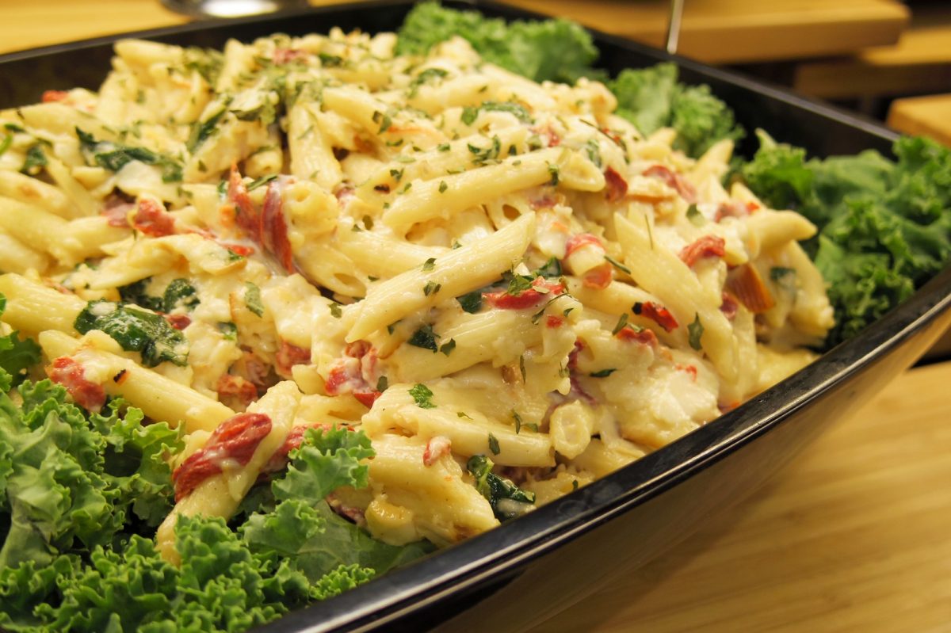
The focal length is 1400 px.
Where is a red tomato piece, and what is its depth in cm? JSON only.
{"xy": [222, 450], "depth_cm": 35.7}
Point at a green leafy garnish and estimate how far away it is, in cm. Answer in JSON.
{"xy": [674, 108], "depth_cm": 57.1}
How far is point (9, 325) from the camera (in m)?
0.393
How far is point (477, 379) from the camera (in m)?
0.385
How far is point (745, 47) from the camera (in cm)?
78.1
